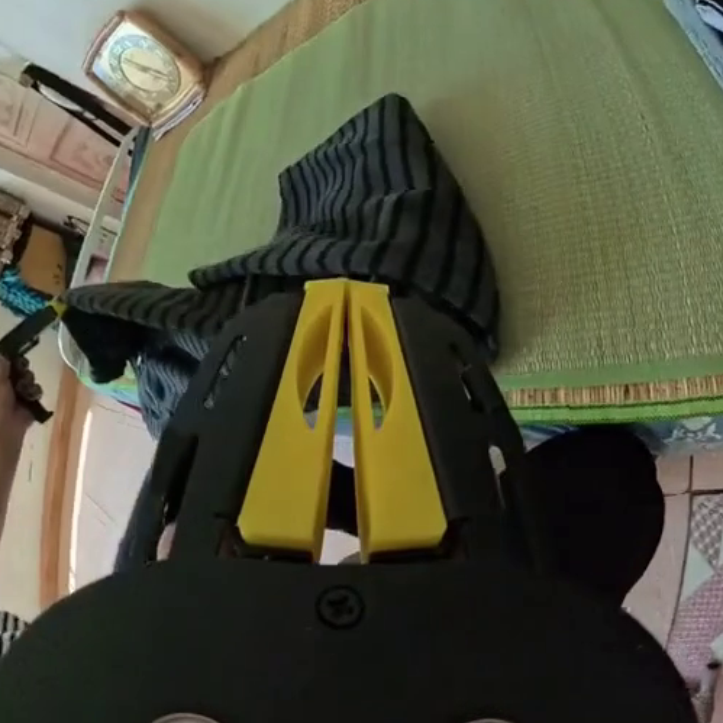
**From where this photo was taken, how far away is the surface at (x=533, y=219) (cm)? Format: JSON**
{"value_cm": 30.8}

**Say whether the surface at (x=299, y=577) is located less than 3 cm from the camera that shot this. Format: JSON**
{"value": false}

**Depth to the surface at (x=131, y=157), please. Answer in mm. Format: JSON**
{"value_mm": 1132}

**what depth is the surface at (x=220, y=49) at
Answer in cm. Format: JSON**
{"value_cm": 85.6}

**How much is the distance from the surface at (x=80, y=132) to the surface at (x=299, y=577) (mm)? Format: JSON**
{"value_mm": 1993}

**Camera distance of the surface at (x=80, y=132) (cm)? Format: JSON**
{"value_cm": 130.4}

